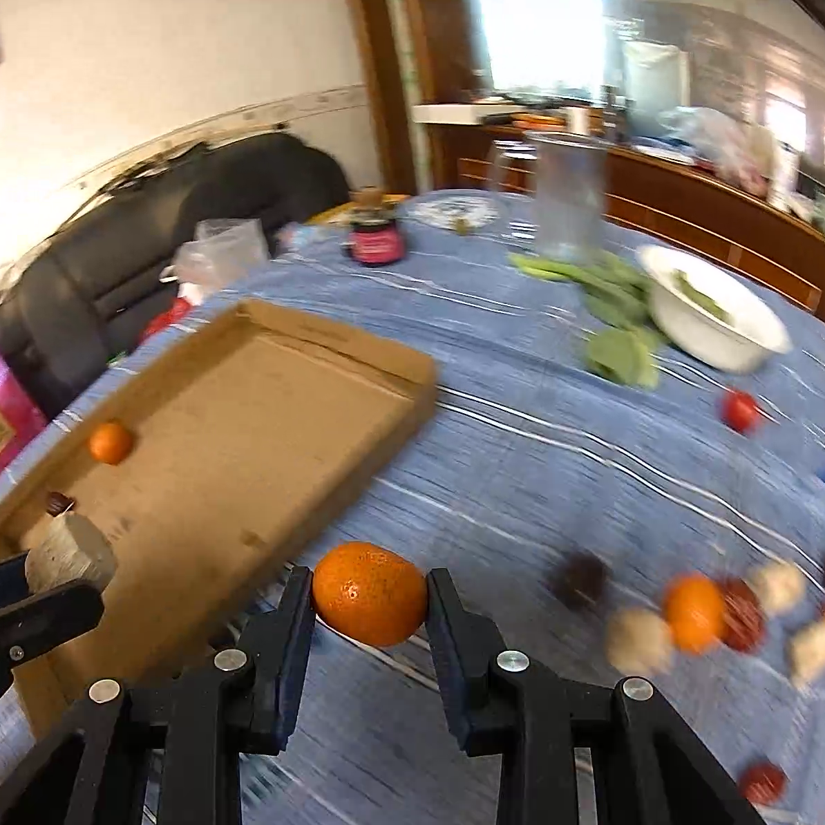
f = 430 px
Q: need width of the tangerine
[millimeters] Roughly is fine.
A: 32
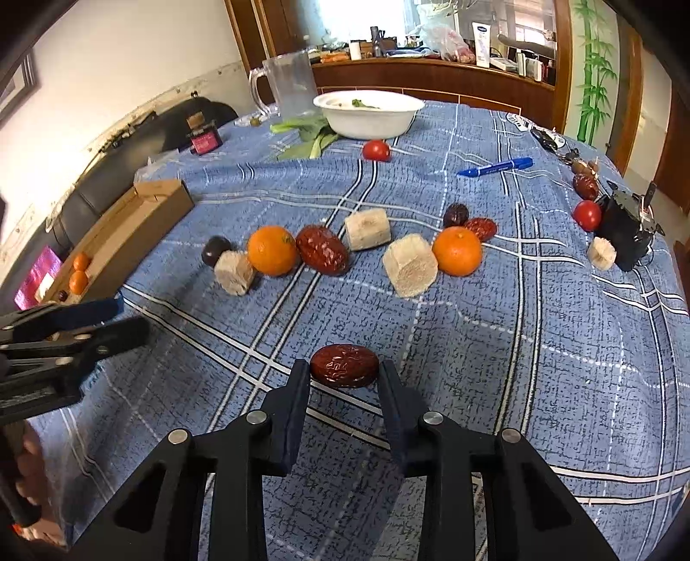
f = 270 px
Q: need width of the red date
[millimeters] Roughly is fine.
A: 20
